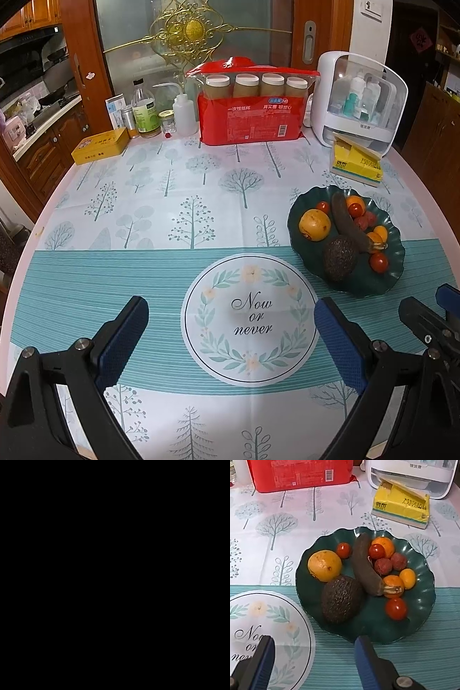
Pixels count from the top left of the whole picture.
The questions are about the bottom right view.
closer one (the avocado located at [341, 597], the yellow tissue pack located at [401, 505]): the avocado
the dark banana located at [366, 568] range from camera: 33.3 cm
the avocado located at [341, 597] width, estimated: 6.7 cm
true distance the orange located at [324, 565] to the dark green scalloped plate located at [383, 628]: 13.2 cm
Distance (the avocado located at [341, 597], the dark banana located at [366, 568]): 7.5 cm
